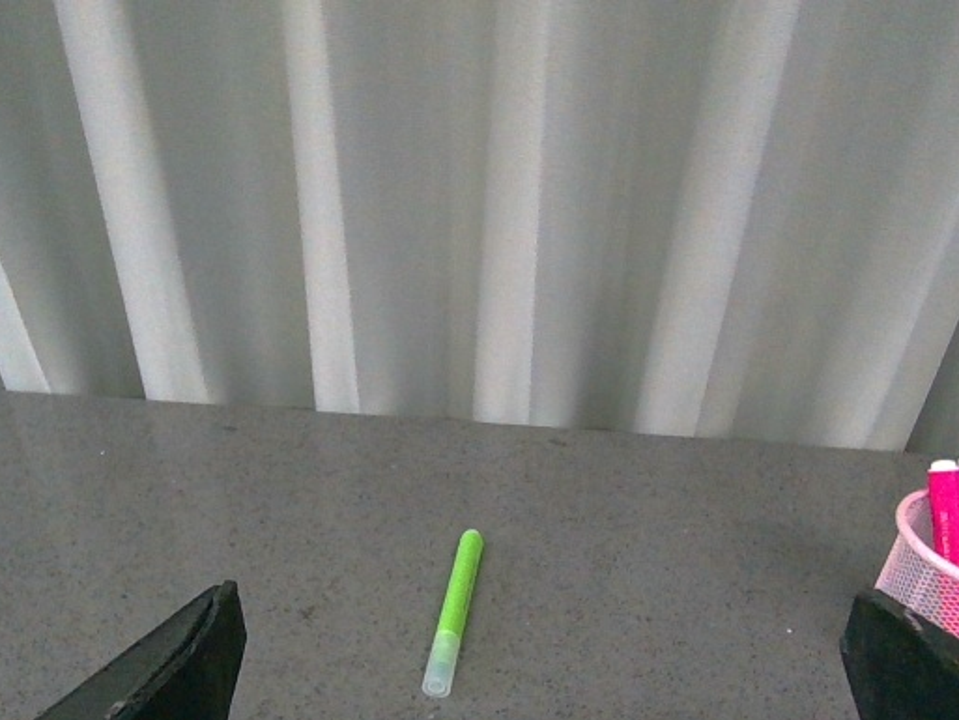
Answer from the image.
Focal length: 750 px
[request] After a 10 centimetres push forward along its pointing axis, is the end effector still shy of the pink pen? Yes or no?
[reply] yes
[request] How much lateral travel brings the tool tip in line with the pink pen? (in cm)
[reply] 24.2 centimetres to the right
